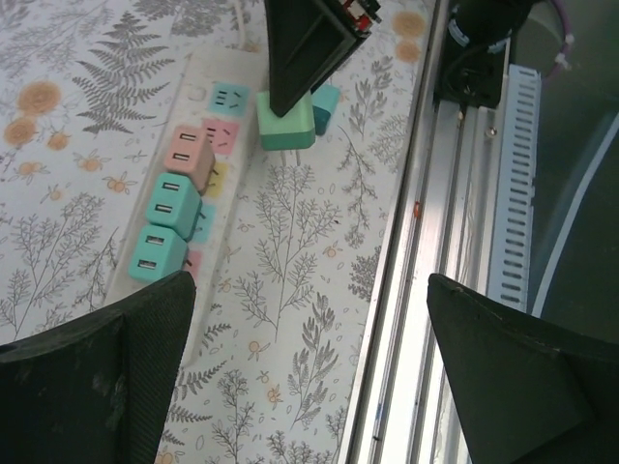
To stack the blue USB block near column 175, row 203 on top of the teal plug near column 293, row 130, which way across the picture must the blue USB block near column 175, row 203 be moved, left or right? -> right
Suppose I flip the picture like a mirror. Where does the blue USB block near column 175, row 203 land relative to the teal plug: right or left? -> right
